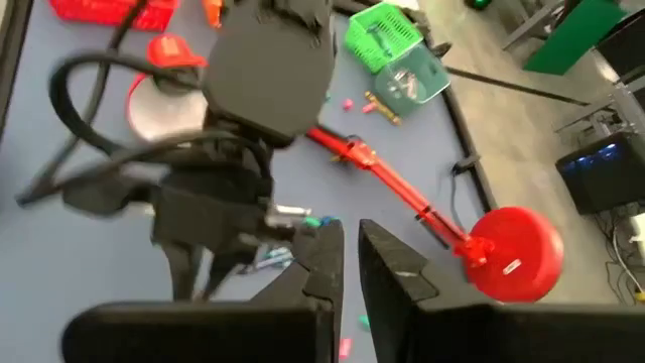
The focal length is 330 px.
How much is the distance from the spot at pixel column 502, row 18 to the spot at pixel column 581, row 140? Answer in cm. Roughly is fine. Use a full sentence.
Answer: The segment joining the spot at pixel column 502, row 18 and the spot at pixel column 581, row 140 has a length of 142 cm.
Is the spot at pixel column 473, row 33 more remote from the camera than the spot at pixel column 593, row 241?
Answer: yes
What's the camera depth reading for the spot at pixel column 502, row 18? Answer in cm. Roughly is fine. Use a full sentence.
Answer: In this image, the depth of the spot at pixel column 502, row 18 is roughly 324 cm.
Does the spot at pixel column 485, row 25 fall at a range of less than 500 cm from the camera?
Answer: yes
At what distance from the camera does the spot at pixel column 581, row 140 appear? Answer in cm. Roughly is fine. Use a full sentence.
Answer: Measured from the camera, the spot at pixel column 581, row 140 is 277 cm away.
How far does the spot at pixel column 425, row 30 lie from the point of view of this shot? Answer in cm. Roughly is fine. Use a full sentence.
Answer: As far as I can tell, the spot at pixel column 425, row 30 is 79 cm from the camera.
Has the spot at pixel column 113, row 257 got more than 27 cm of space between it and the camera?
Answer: yes
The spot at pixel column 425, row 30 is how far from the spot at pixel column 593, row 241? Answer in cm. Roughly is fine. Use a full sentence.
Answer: In the real scene, the spot at pixel column 593, row 241 and the spot at pixel column 425, row 30 are separated by 232 cm, point to point.
